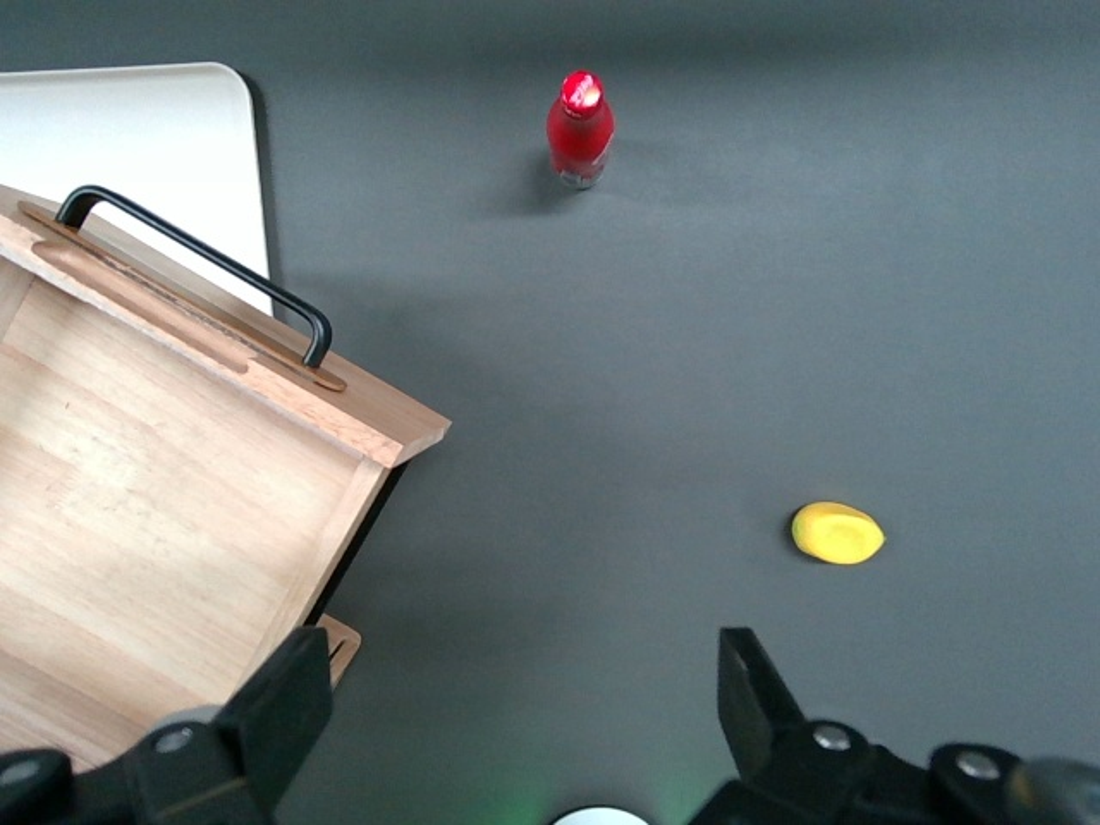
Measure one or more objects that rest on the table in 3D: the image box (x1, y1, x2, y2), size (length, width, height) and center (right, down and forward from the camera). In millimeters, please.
red bottle: [547, 70, 614, 189]; [49, 43, 191]; [22, -211, 526] mm
yellow lemon: [791, 502, 885, 564]; [75, 49, 62]; [267, 109, 625] mm

